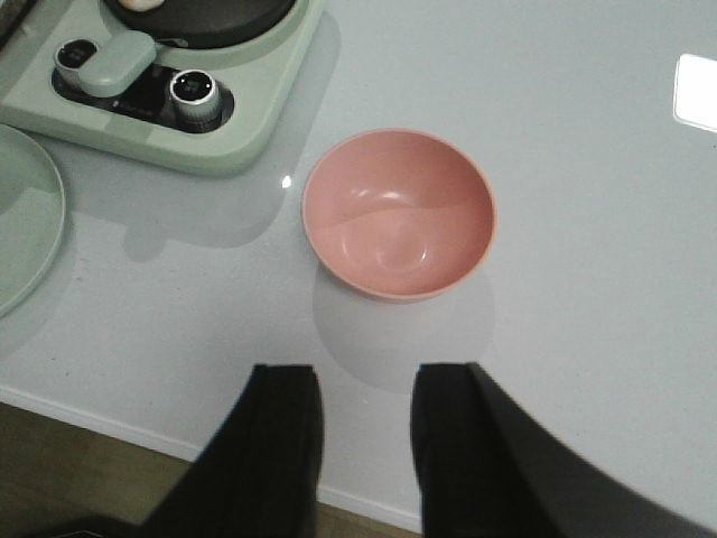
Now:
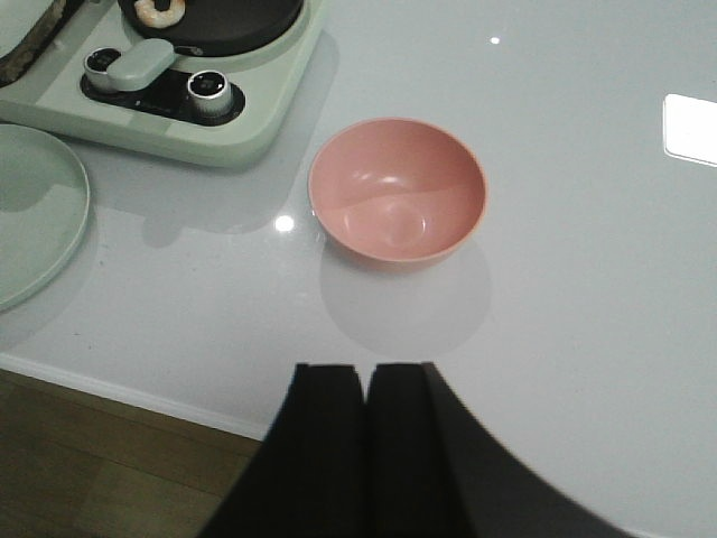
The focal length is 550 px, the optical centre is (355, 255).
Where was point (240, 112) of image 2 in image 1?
[228, 118]
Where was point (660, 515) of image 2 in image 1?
out of view
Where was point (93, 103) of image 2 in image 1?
[66, 102]
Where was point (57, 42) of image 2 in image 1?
[25, 27]
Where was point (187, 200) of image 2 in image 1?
[172, 208]
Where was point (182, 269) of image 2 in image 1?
[165, 287]
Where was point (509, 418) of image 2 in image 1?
hidden
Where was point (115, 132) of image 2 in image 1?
[92, 136]
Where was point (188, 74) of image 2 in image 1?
[172, 71]
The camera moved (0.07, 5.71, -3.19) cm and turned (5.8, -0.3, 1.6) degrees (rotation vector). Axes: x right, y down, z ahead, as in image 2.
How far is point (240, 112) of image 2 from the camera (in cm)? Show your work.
In image 1: (228, 118)
Lens distortion: small
Without the rotation = (228, 118) rotated by (-5.8, 0.3, -1.6) degrees = (231, 179)
Parallax in y = 179 − 112 = 67 px
Pixels from centre = 179 − 255 = -76 px
Depth = (focal length × move down − pixels from centre × move ahead) / parallax = (550 × 5.71 − (-76) × (-3.19)) / 67 = (3140.5 − 242.44) / 67 = 2898.06 / 67 = 43.3 cm
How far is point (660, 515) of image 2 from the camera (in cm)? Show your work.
In image 1: out of view, so can't triangulate
Estimated depth ≈ 35.4 cm
